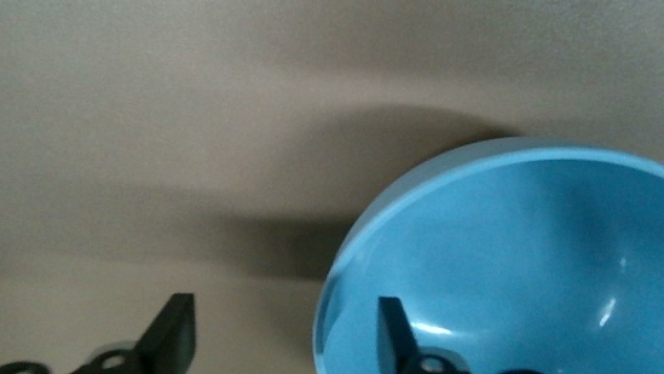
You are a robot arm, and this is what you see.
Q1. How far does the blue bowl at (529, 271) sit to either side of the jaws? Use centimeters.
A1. Measured sideways from the fingers, the position of the blue bowl at (529, 271) is 9.9 cm to the right.

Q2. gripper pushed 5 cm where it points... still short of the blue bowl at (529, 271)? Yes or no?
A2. no

